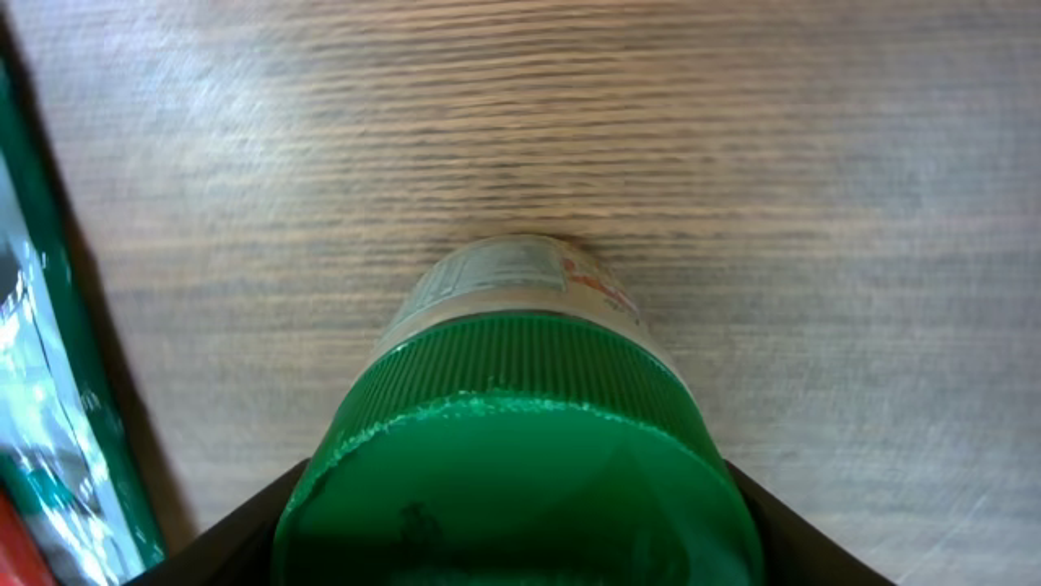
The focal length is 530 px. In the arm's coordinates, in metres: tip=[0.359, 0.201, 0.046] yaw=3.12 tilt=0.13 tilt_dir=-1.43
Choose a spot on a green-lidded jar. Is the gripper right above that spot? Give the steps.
Green-lidded jar: pixel (518, 466)
Spot straight below the gripper: (520, 354)
Gap right in the picture ≈ 0.002 m
Gap up in the picture ≈ 0.023 m, after correcting for the viewing angle (in raw pixels, the point is below the landing spot)
Picture right, in the arm's axes = (cos(yaw), sin(yaw)) = (cos(3.12), sin(3.12)) = (-1.000, 0.022)
Picture up, in the arm's axes = (-sin(yaw), cos(yaw)) = (-0.022, -1.000)
Move = gap right * picture right + gap up * picture up = 0.002 * (-1.000, 0.022) + 0.023 * (-0.022, -1.000) = (-0.003, -0.023) m
Goal = tip + move = (0.359, 0.201) + (-0.003, -0.023) = (0.356, 0.178) m
Length of the move = sqrt((-0.003)^2 + (-0.023)^2) = 0.023 m
Lined up (within 0.02 m)? 0.023 >= 0.02, so no
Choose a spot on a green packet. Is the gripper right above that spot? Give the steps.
Green packet: pixel (74, 489)
Spot straight below the gripper: (520, 354)
Gap right in the picture ≈ -0.131 m
Gap up in the picture ≈ -0.041 m
Picture right, in the arm's axes = (cos(yaw), sin(yaw)) = (cos(3.12), sin(3.12)) = (-1.000, 0.022)
Picture up, in the arm's axes = (-sin(yaw), cos(yaw)) = (-0.022, -1.000)
Move = gap right * picture right + gap up * picture up = -0.131 * (-1.000, 0.022) + (-0.041) * (-0.022, -1.000) = (0.132, 0.038) m
Goal = tip + move = (0.359, 0.201) + (0.132, 0.038) = (0.491, 0.239) m
Length of the move = sqrt(0.132^2 + 0.038^2) = 0.137 m
Lined up (within 0.02 m)? 0.137 >= 0.02, so no
